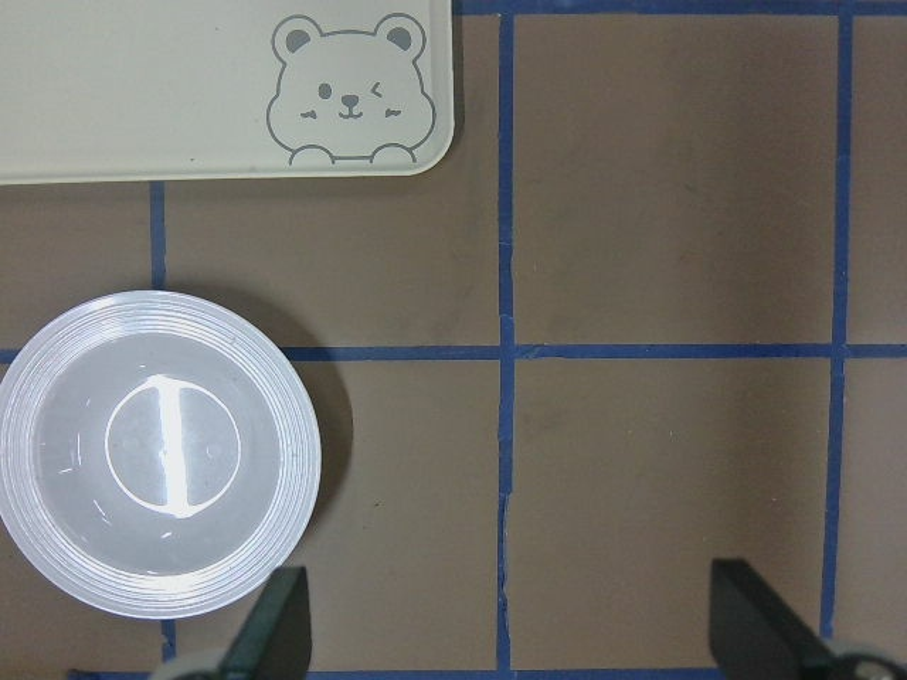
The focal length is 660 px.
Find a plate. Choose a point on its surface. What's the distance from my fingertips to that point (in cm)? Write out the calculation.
Where the fingertips would meet: at (504, 577), depth ≈ 16.0 cm
Plate: at (152, 469), depth ≈ 47.1 cm
Forward = object depth - fingertip depth = 47.1 - 16.0 = 31.1 cm
Right of the fingertips ≈ -22.9 cm
Down from the fingertips ≈ 3.5 cm
Distance = √(forward² + right² + down²) = √(31.1² + (-22.9)² + 3.5²) = 38.8 cm
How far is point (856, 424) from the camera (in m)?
0.478
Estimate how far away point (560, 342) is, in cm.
47.3
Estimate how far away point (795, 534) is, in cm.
48.4
